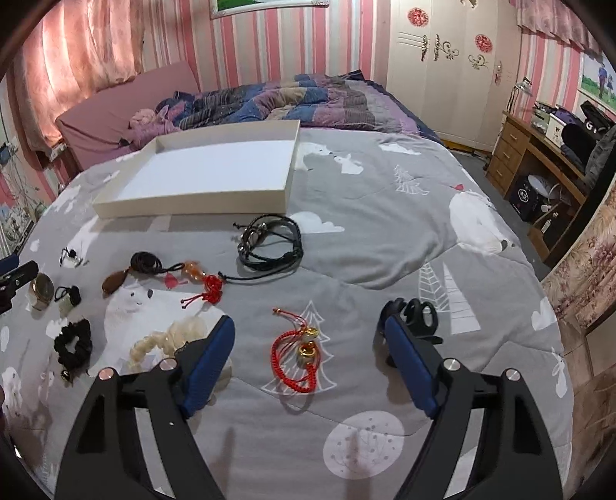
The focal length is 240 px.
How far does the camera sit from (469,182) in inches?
13.08

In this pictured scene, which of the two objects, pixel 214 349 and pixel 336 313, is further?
pixel 336 313

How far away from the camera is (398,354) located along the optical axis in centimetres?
8.5

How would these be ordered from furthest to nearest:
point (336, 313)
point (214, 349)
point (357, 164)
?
point (357, 164) → point (336, 313) → point (214, 349)

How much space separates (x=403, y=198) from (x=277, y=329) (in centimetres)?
22.7

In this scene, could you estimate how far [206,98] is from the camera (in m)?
1.431

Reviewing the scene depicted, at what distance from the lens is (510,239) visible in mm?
238

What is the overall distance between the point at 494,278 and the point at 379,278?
14.5cm

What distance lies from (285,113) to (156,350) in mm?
1300

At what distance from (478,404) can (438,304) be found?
15.9 cm

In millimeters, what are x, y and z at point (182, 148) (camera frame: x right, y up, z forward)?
(-265, 219, 414)

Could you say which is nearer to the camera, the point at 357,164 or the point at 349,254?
the point at 349,254

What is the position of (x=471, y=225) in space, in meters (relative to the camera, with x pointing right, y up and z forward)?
(0.214, 0.036, 0.258)

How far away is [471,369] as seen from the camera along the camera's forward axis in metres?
0.150

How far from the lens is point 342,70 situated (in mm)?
2137

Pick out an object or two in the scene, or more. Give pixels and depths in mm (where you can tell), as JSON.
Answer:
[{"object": "black scrunchie", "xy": [73, 346]}, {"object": "cream braided band", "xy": [169, 339]}, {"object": "shallow white box", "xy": [193, 200], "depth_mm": 255}, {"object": "red tassel", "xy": [212, 290], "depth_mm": 198}, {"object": "wooden desk", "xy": [539, 154]}]

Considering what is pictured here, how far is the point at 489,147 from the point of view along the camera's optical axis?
2.019 meters

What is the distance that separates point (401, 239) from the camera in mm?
244
